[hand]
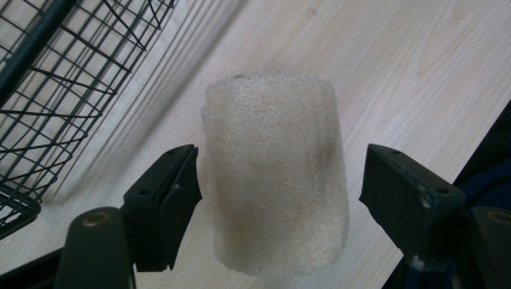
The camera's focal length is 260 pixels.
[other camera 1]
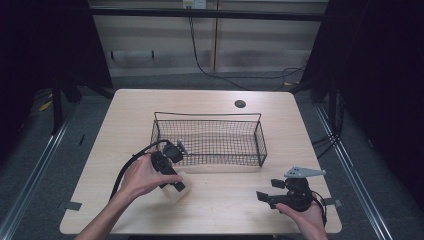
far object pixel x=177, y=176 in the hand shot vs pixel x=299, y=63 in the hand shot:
pixel x=299, y=63 in the hand shot
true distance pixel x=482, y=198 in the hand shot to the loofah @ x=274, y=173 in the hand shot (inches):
10.1
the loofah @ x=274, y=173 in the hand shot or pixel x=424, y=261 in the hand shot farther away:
loofah @ x=274, y=173 in the hand shot
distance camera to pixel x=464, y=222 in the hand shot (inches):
2.6
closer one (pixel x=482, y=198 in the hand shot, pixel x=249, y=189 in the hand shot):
pixel x=249, y=189 in the hand shot
